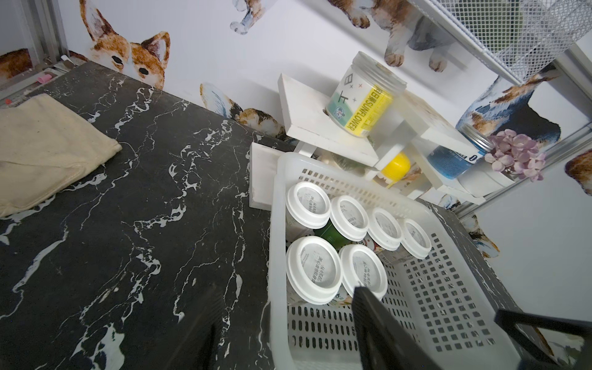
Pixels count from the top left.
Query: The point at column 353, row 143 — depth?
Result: approximately 303 mm
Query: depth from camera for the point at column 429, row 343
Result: approximately 333 mm
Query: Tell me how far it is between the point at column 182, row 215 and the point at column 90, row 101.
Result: approximately 248 mm
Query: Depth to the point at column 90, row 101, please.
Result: approximately 340 mm
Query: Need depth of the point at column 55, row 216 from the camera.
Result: approximately 225 mm
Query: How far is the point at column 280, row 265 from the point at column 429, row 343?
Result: approximately 320 mm
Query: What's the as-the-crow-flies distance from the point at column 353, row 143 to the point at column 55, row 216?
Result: approximately 368 mm
